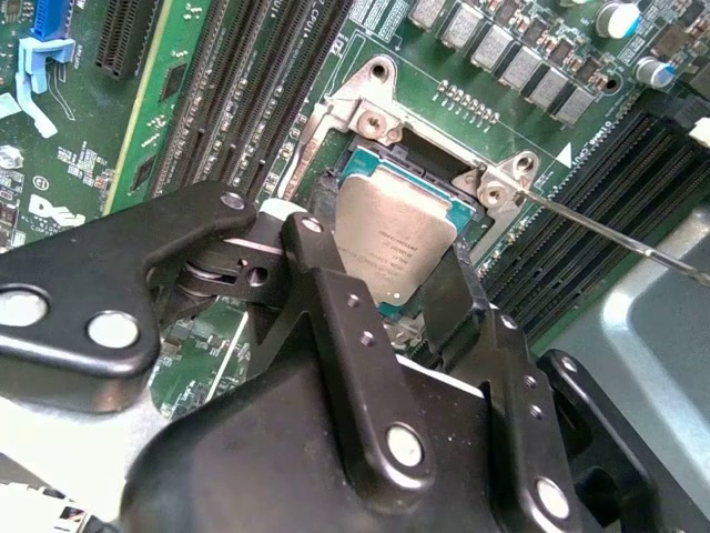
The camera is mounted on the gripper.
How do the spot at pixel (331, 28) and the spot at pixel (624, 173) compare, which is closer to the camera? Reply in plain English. It looks like the spot at pixel (331, 28) is nearer.
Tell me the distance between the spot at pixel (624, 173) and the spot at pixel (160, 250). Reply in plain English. Just about 14.1 centimetres.
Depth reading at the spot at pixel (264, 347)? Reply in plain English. Maybe 10.2 centimetres.
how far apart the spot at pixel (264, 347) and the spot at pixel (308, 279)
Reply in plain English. It comes to 2.4 centimetres.
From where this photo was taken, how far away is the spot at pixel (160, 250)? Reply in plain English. About 7.8 centimetres from the camera.
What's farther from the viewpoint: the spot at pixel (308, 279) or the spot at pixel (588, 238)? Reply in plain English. The spot at pixel (588, 238) sits farther back.
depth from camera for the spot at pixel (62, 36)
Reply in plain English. The spot at pixel (62, 36) sits about 12.2 centimetres away.
